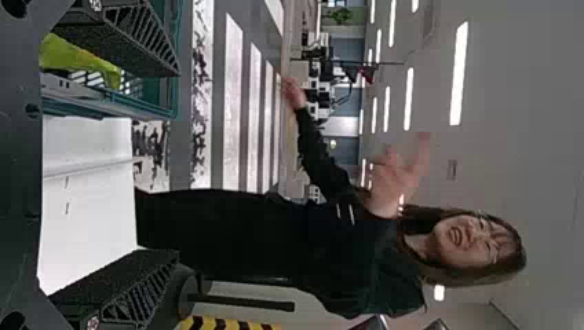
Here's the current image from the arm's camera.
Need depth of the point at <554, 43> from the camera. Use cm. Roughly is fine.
219

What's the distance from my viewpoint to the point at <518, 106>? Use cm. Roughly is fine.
256

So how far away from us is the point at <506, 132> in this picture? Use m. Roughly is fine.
2.72

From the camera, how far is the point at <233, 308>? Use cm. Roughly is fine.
252

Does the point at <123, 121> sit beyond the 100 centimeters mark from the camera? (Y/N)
N.

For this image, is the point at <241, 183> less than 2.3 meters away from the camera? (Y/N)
N.

